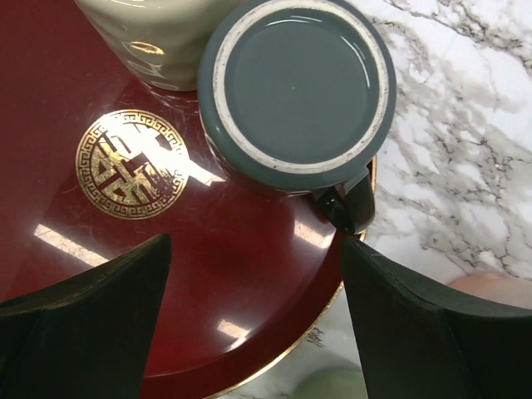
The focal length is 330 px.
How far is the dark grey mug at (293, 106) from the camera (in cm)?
13.4
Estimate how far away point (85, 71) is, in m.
0.203
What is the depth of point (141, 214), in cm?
20.9
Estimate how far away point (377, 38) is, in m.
0.132
